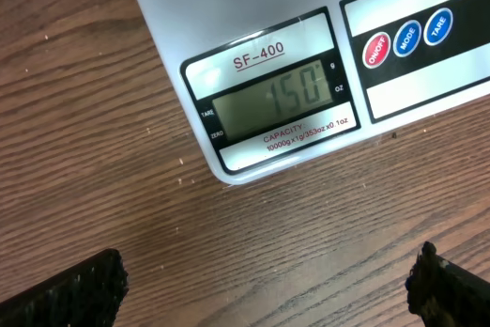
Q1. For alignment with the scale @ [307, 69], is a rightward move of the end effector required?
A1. Yes

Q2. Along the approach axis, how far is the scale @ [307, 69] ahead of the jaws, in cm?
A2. 6.8cm

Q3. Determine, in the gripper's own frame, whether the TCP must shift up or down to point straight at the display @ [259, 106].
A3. Up

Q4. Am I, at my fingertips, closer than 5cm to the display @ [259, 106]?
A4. No

